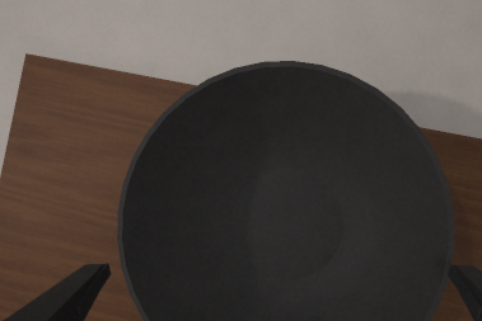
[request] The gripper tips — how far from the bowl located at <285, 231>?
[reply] Something like 5.3 in.
